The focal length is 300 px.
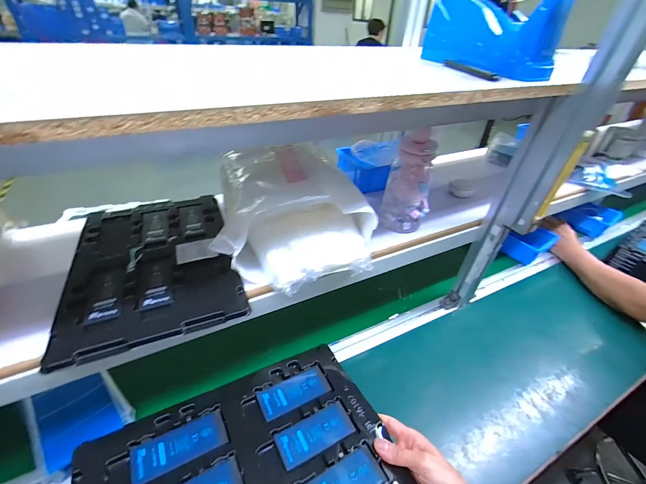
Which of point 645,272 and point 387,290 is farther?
point 645,272

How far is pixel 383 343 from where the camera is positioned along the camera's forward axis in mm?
678

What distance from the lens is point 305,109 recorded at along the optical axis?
0.900 ft

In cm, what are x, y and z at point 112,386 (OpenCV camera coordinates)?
(-34.7, 23.8, 49.9)

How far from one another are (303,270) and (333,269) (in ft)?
0.156

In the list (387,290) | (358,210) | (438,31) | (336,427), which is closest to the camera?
(336,427)

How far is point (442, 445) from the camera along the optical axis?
1.688 feet

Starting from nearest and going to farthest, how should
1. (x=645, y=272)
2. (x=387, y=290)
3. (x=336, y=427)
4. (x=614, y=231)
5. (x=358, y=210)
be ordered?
(x=336, y=427) < (x=358, y=210) < (x=387, y=290) < (x=645, y=272) < (x=614, y=231)

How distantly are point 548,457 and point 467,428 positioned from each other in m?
0.122

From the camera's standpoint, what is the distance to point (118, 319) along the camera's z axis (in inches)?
15.17

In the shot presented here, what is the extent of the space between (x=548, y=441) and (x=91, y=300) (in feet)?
2.453

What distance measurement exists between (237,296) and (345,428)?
0.227m

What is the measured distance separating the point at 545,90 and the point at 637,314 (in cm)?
74.4

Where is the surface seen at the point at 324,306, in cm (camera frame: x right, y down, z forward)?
(0.3, 15.8, 73.8)

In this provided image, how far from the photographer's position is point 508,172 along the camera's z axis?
54.9cm

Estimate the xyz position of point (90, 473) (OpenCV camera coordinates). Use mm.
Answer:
(-246, 245, 320)

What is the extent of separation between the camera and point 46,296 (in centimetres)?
43.3

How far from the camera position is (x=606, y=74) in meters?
0.397

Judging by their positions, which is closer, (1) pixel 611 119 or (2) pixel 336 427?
(2) pixel 336 427

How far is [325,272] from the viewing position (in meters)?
0.450

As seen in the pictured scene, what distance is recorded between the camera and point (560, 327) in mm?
779

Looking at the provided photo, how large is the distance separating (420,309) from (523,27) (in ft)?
1.819

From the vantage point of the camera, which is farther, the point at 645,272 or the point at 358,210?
the point at 645,272
